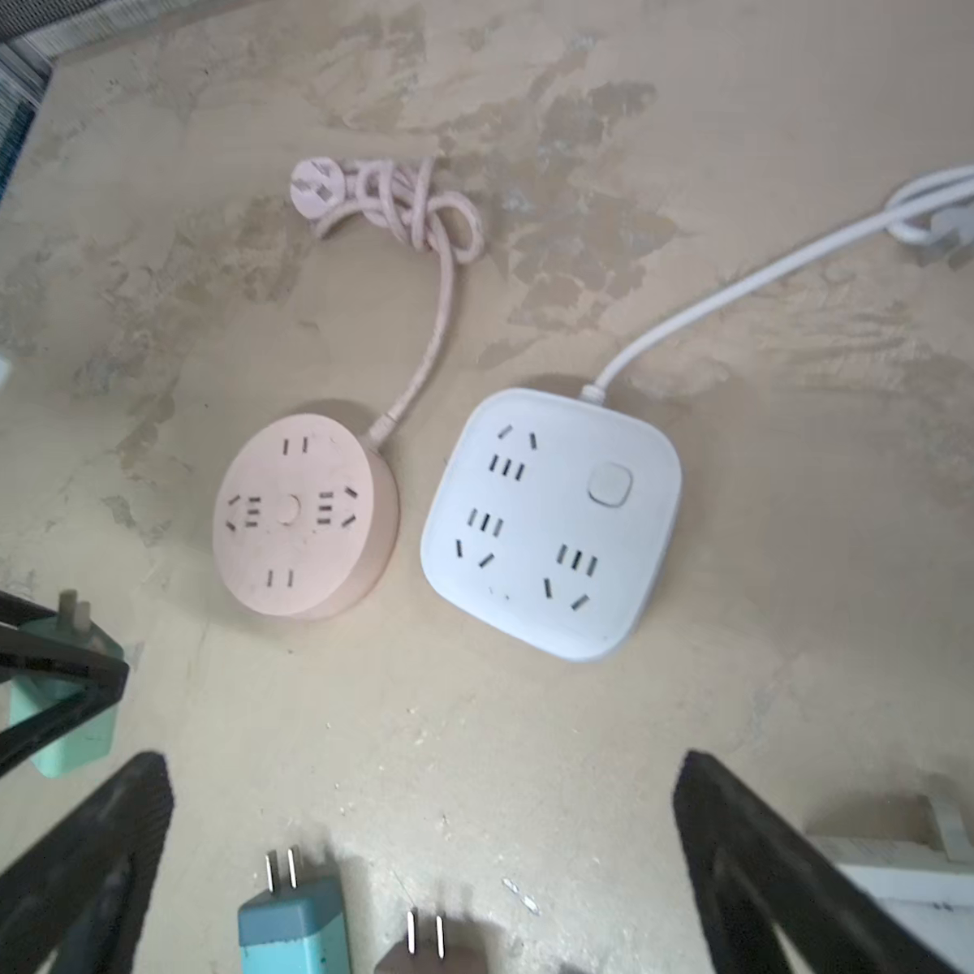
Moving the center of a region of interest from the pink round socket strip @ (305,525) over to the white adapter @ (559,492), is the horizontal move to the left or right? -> right
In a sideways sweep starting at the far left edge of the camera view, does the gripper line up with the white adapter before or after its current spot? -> after
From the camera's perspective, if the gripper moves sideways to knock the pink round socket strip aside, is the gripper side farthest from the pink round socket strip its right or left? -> right
